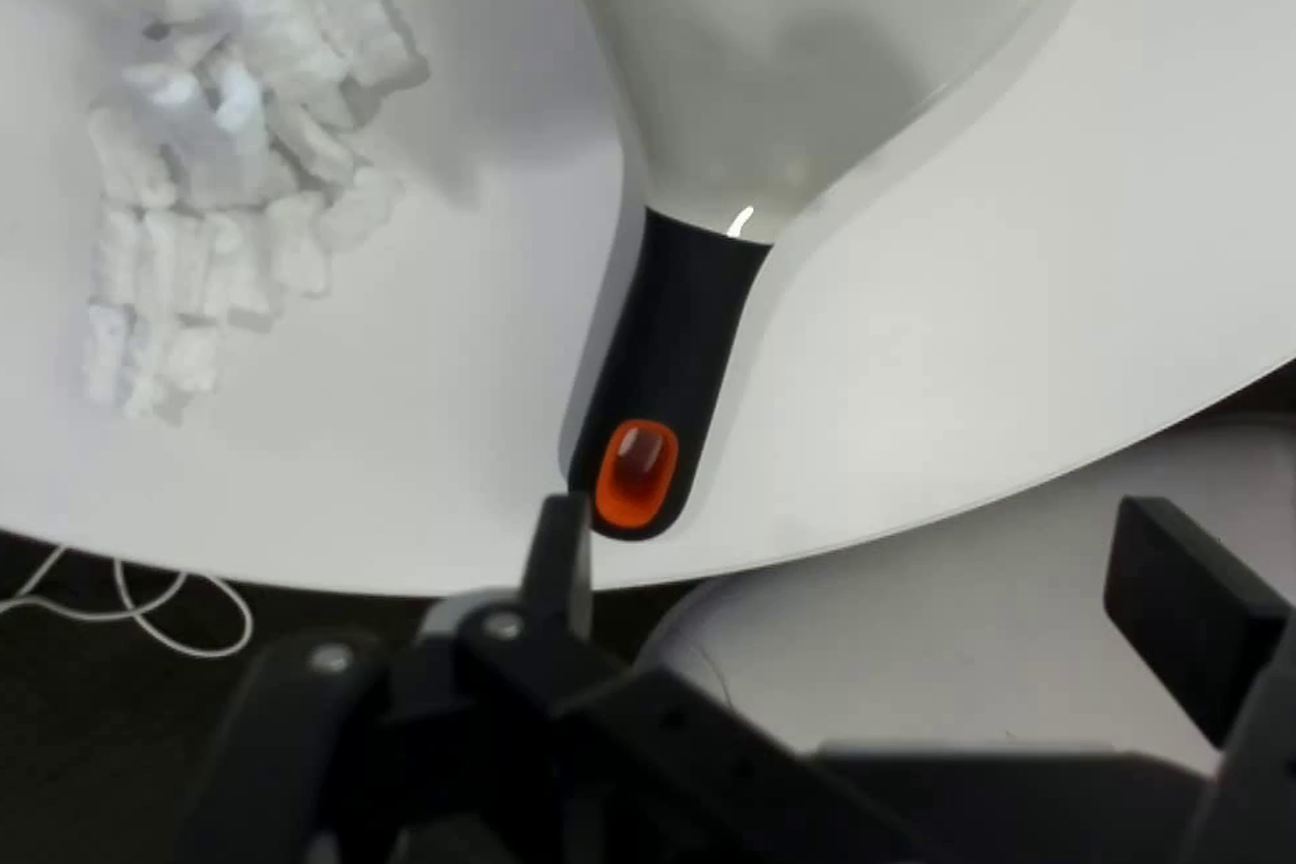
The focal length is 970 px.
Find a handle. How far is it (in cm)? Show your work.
Position in the image: (696, 269)
Opposite edges: (614, 536), (708, 231)
Span in the image = sqrt((708 - 614)^2 + (536 - 231)^2) = 319 px
Actual span: about 9.4 cm
Depth = focal length * actual span / span in the image = 970 * 9.4 / 319 = 28.6 cm
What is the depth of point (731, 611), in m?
0.69
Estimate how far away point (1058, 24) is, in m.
0.29
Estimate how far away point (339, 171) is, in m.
0.28
